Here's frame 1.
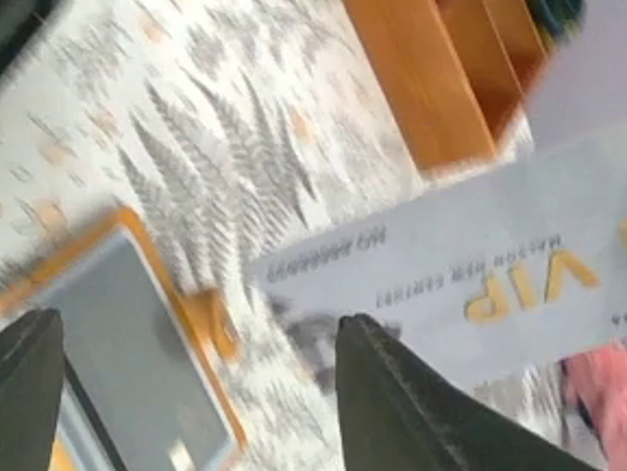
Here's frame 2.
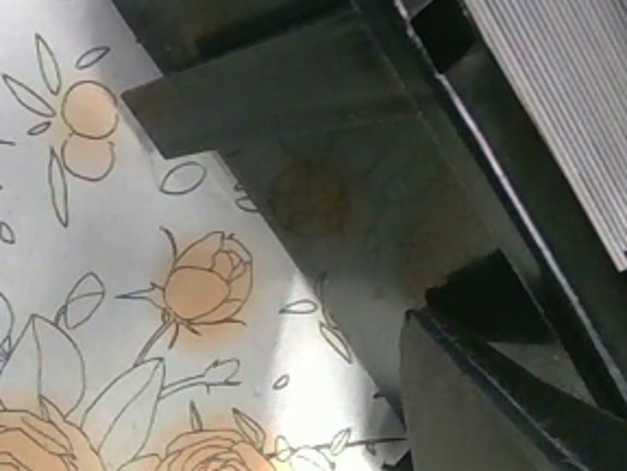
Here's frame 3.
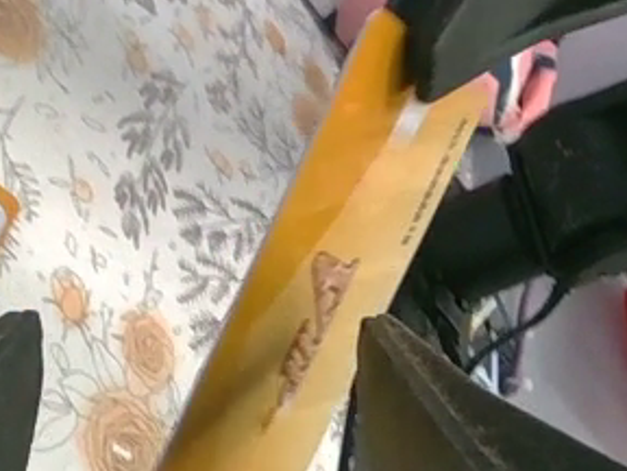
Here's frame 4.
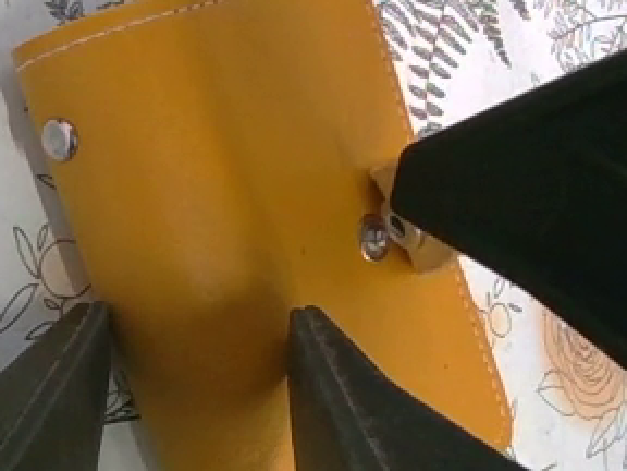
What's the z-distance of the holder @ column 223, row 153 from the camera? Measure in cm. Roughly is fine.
15
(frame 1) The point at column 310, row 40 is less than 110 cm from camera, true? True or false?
true
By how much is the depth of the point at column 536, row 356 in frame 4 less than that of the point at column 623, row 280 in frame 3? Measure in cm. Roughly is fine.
69
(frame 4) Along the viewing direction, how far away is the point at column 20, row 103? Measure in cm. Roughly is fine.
15
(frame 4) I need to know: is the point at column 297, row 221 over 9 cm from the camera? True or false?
true
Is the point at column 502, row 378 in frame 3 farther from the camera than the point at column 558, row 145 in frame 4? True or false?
true
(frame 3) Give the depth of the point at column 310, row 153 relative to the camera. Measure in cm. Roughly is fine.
13
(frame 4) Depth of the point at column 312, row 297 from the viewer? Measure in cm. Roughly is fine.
16
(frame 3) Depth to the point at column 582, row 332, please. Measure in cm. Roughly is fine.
77
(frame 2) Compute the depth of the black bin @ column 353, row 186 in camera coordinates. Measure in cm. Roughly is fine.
14
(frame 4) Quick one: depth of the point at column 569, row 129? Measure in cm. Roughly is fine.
13
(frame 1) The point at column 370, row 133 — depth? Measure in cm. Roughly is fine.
53
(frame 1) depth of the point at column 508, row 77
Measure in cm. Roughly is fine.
61
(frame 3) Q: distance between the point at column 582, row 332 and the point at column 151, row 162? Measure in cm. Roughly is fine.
48
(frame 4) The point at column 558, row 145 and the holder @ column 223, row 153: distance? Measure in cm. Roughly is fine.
5
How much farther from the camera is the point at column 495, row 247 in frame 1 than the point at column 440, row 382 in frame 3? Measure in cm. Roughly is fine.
8
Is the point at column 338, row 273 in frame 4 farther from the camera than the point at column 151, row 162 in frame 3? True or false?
false
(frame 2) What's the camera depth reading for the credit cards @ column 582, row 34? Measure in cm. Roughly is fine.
13
